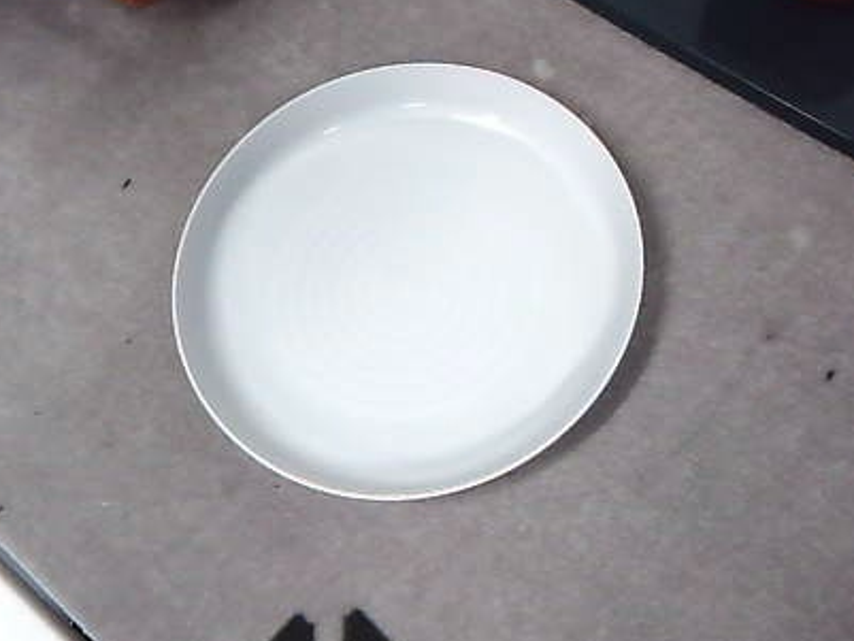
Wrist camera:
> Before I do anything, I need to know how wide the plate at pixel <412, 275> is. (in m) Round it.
about 0.19 m
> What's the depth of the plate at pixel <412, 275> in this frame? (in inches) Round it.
about 15 in
